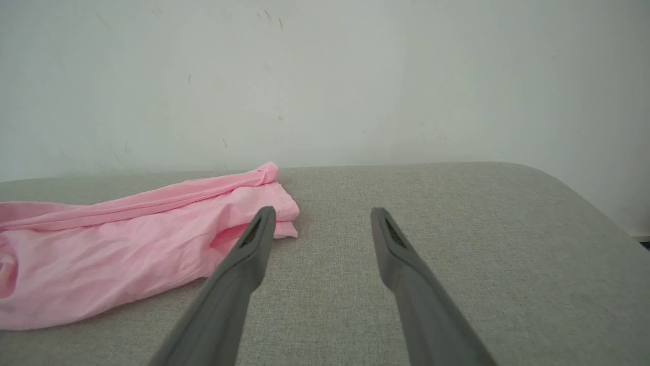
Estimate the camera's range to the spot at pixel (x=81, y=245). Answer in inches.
Approximately 9.0 in.
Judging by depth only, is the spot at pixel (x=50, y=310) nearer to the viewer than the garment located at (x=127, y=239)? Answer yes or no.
Yes.
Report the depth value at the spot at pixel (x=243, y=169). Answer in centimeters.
The camera is 55.2 cm from the spot at pixel (x=243, y=169).
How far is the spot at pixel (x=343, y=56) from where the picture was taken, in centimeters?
It's 40.4 cm away.
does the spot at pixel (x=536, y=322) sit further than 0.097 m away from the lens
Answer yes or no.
Yes.
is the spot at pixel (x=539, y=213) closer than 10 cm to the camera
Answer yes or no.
No.
